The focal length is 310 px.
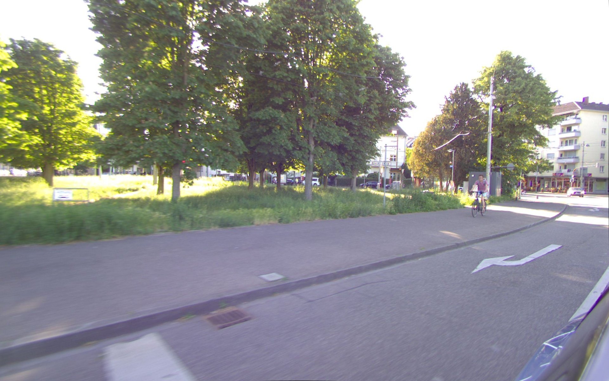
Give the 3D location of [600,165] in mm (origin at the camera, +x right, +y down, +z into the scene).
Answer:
(65529, -4444, 68712)

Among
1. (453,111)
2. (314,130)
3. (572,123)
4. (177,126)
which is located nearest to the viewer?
(177,126)

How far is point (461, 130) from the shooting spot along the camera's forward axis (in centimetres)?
3283

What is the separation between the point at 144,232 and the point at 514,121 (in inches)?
1448

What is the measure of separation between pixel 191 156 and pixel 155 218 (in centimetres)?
629

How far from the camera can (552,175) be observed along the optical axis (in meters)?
72.4

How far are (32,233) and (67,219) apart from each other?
24.4 inches

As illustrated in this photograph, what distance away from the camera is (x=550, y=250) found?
7.63 meters

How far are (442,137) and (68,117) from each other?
33187 millimetres

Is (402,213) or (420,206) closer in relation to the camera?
(402,213)

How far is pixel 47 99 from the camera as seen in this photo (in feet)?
67.7

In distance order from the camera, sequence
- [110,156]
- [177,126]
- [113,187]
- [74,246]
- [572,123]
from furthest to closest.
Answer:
1. [572,123]
2. [113,187]
3. [177,126]
4. [110,156]
5. [74,246]

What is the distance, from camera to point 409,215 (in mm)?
12850

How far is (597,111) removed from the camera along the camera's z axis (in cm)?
6792

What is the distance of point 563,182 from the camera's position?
71355mm

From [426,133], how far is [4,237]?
127 feet

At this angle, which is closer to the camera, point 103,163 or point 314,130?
point 103,163

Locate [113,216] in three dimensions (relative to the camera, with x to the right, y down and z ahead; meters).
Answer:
(-4.17, 0.62, 7.02)

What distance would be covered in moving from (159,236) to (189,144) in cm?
749

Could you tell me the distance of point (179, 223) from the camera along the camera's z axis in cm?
820

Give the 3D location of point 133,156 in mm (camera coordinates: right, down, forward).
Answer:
(-6878, -1195, 12928)

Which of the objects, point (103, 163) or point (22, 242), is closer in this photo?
point (22, 242)

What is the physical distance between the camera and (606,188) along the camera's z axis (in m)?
69.4
